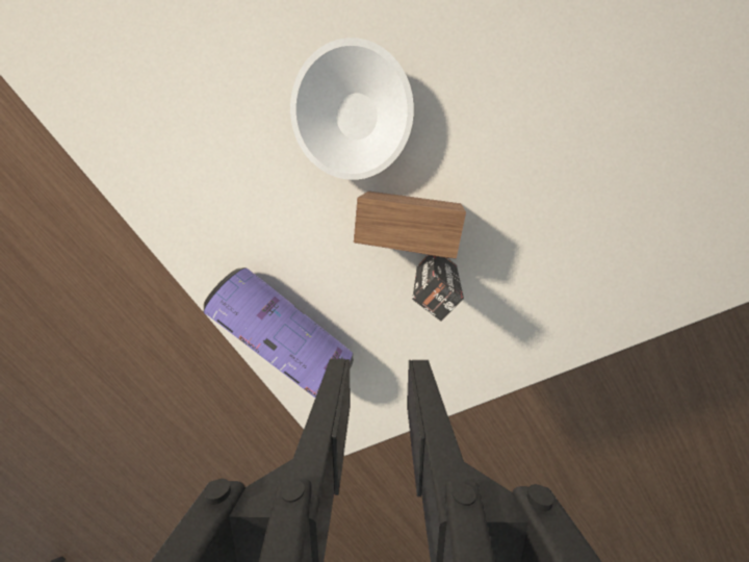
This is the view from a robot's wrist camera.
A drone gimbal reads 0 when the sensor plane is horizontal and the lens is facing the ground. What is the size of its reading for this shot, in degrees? 23°
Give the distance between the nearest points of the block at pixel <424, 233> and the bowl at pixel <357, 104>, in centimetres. 1.1 cm
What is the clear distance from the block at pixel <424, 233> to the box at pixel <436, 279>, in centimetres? 0.5 cm
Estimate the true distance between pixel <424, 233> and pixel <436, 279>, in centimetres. 3.7 cm
